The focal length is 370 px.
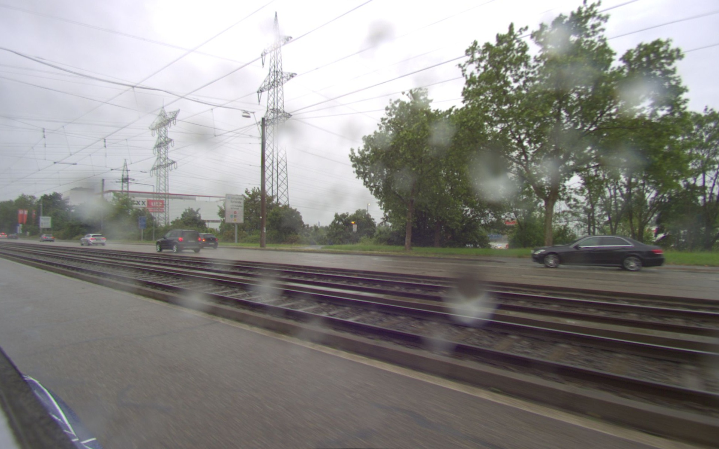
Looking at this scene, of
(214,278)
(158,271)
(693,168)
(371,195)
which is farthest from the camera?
(371,195)

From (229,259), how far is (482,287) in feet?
52.7

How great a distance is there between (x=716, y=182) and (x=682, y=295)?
45565 millimetres

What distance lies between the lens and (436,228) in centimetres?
4431

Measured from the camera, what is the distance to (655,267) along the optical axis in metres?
14.7

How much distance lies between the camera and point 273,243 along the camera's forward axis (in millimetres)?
49987

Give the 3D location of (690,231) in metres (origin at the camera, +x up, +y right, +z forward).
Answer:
(-0.81, 35.62, 39.54)

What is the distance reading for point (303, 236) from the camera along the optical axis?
59.2 metres

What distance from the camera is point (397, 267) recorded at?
1629 centimetres

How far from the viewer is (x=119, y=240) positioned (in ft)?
219

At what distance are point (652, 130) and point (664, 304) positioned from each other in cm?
1716

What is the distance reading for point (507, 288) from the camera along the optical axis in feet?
31.1

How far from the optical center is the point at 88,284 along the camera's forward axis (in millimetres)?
10521

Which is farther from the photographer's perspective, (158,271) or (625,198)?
(625,198)

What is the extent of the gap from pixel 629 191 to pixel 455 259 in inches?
1399

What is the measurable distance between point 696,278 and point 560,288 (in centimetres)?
714

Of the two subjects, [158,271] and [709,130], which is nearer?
[158,271]

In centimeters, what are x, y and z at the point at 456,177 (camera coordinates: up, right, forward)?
(386, 893, 3244)

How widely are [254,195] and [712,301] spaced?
56255 millimetres

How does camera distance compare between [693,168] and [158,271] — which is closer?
[158,271]

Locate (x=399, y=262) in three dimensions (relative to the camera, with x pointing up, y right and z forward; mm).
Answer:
(-1993, 2355, 19541)

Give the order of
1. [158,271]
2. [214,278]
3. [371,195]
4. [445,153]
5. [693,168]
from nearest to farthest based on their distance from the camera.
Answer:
[214,278] → [158,271] → [693,168] → [445,153] → [371,195]

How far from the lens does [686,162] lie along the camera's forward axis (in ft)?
59.9
